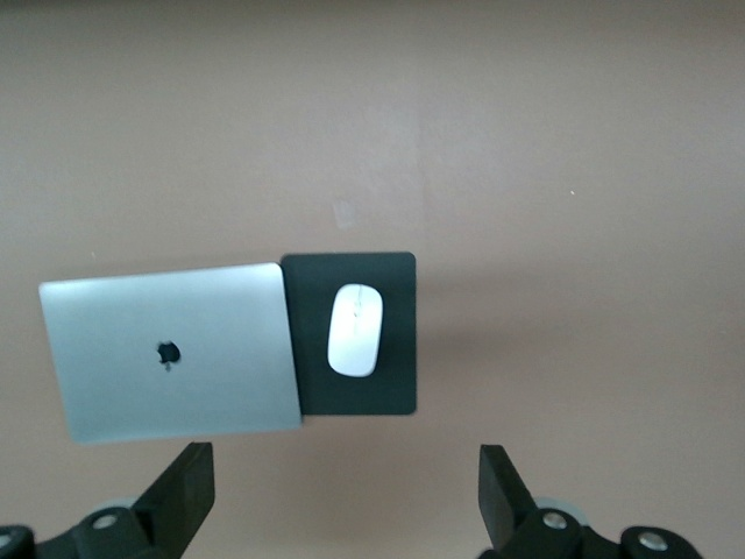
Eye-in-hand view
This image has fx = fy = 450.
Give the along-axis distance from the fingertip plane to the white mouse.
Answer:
37.8 cm
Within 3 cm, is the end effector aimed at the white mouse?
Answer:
Yes
